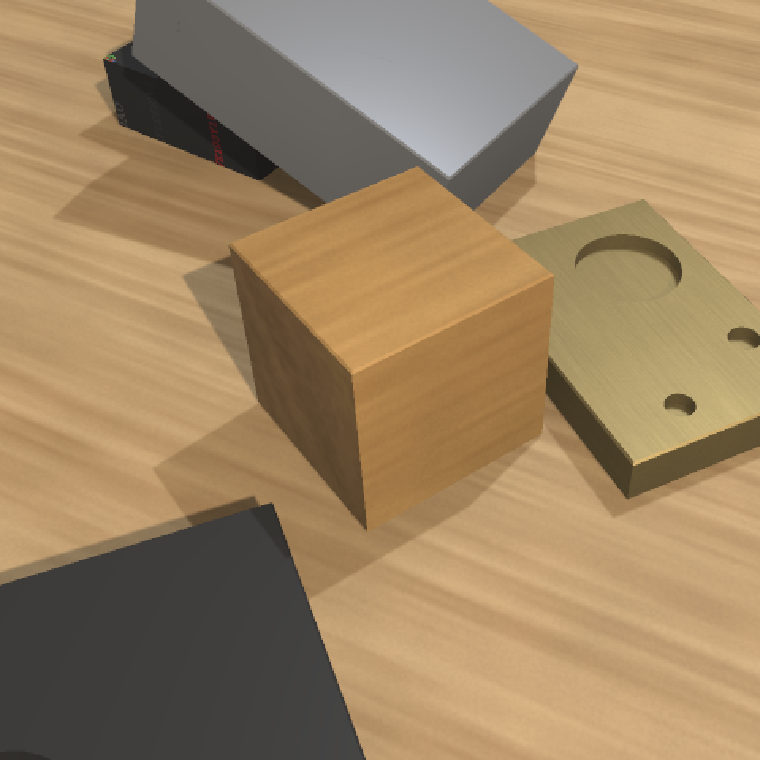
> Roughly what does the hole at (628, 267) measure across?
approx. 26 mm
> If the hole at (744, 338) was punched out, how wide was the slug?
approx. 7 mm
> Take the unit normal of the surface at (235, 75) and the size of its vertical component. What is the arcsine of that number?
approx. 0 degrees
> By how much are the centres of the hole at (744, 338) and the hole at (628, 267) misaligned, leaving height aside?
approx. 34 mm
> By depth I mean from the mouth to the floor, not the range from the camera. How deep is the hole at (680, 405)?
approx. 3 mm
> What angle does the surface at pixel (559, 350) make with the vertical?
approx. 90 degrees
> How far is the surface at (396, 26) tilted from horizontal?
approx. 21 degrees
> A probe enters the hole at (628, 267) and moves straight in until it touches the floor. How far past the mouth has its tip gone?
approx. 4 mm
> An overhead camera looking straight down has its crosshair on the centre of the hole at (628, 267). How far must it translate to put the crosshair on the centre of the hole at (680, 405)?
approx. 47 mm
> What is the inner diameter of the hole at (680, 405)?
approx. 7 mm
